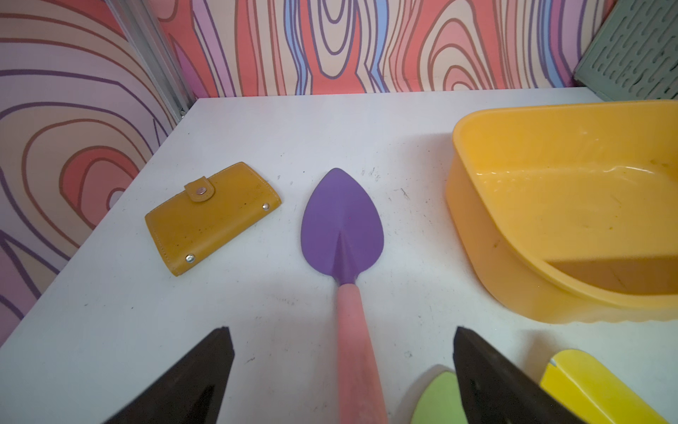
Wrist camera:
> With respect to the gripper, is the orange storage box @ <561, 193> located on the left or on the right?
Right
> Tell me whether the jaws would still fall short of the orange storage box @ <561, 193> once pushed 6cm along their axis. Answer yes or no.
Yes
